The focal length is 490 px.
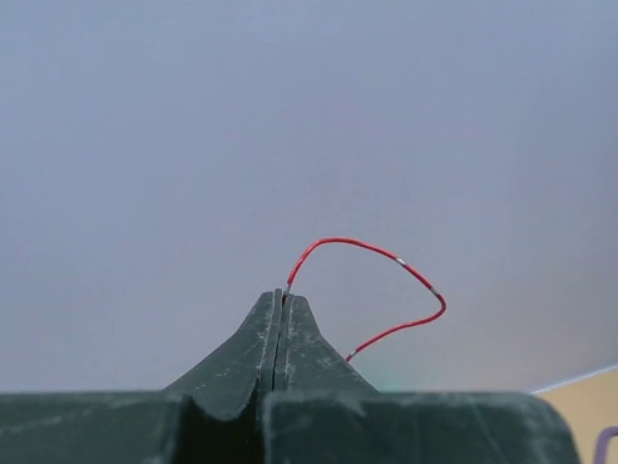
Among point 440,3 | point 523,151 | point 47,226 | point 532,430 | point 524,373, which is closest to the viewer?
point 532,430

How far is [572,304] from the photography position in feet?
2.732

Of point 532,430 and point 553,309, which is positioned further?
point 553,309

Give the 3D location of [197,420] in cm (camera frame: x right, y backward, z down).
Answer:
(-0.9, -4.0, 1.6)

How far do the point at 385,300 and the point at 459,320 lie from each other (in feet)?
0.463

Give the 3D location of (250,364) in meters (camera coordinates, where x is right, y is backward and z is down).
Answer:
(-0.011, -0.090, 0.024)

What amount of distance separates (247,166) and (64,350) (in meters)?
0.326

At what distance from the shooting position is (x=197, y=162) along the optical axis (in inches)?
22.91

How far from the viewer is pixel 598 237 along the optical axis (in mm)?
804

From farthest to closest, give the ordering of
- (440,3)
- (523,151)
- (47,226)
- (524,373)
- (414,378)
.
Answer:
(524,373) > (414,378) > (523,151) > (440,3) > (47,226)

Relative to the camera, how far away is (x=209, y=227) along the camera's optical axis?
0.612m

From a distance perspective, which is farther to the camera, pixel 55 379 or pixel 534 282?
pixel 534 282

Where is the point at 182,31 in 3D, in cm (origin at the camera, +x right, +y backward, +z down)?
(-13.7, -53.4, -21.6)

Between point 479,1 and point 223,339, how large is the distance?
54.8cm

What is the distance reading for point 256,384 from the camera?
81 mm

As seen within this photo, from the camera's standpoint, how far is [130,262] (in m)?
0.596

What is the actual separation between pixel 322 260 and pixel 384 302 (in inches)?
4.89

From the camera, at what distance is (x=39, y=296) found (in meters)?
0.575

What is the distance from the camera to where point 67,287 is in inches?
22.91

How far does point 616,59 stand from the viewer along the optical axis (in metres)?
0.706

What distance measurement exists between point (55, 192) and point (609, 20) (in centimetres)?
75.4

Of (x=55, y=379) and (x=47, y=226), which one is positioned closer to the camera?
(x=47, y=226)

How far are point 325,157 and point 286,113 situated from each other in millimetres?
75
